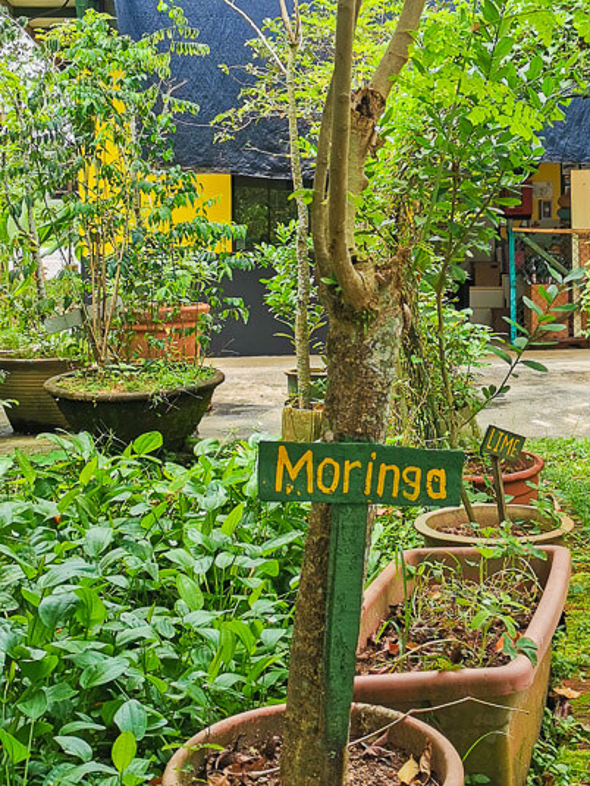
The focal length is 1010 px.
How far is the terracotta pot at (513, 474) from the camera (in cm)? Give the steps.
Edges: (465, 474), (541, 473)
Actual span ≈ 30.5 cm
Apparent span = √((541 − 465)² + (474 − 473)²) = 76 px
Distance = focal length × actual span / apparent span = 1010 × 30.5 / 76 = 405.3 cm
